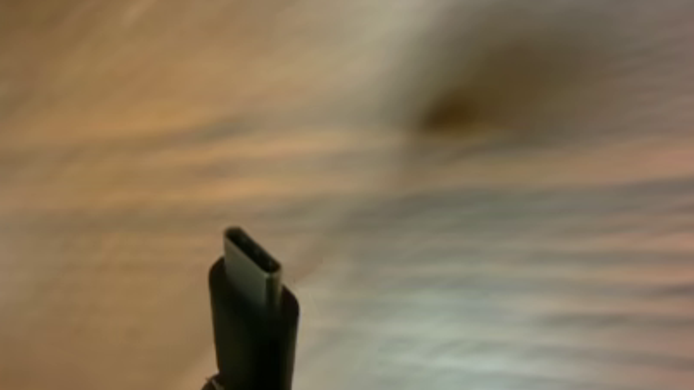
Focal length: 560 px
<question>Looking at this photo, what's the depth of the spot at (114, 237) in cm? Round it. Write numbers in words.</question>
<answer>Eighteen centimetres.</answer>
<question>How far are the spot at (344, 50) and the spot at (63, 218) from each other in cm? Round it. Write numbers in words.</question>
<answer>Eleven centimetres.</answer>
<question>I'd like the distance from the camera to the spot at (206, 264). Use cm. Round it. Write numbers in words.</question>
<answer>Seventeen centimetres.</answer>
